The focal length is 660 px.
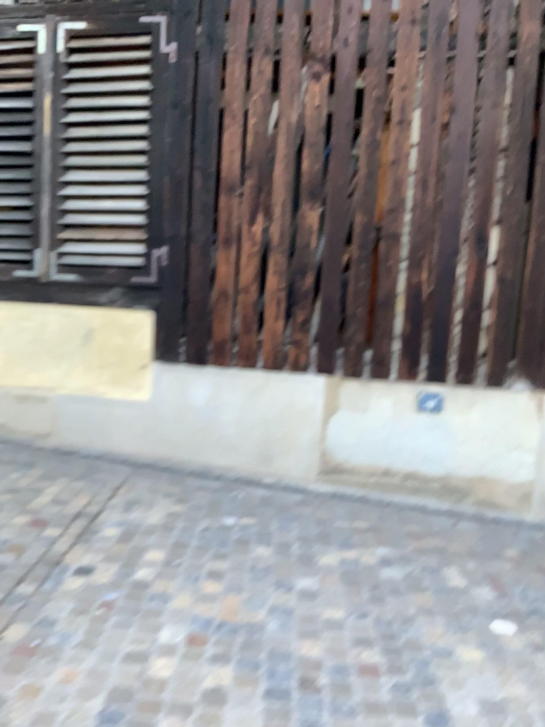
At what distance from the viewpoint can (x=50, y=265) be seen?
4.41 m

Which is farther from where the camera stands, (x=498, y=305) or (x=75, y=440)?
(x=75, y=440)

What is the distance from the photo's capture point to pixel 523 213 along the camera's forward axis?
3985mm

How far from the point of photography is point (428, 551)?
3476 millimetres

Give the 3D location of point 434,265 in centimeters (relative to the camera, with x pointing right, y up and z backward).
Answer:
(99, 60, -406)

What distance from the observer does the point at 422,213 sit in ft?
13.3

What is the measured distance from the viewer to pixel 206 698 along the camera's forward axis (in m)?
2.13

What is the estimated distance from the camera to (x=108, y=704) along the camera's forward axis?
6.75 feet

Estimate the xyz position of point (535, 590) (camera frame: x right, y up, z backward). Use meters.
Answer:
(1.24, -1.07, -3.11)

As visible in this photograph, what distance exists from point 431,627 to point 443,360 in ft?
6.03

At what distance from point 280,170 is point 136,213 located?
3.22ft

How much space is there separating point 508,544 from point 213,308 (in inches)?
88.4

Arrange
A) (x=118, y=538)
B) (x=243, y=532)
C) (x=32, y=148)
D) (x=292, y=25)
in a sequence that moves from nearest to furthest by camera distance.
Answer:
(x=118, y=538)
(x=243, y=532)
(x=292, y=25)
(x=32, y=148)

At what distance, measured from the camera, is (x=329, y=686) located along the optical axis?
2.24m

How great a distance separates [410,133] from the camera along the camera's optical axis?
4008 millimetres

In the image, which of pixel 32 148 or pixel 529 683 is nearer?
pixel 529 683

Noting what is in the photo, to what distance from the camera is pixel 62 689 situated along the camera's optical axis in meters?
2.10

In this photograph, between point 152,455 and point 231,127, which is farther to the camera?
point 152,455

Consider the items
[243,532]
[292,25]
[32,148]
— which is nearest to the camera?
[243,532]

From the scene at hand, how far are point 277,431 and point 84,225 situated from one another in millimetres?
1857

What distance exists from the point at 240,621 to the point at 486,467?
2.15m

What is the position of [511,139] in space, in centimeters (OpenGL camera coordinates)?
(142, 133, -393)

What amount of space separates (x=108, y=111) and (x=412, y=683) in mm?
3690
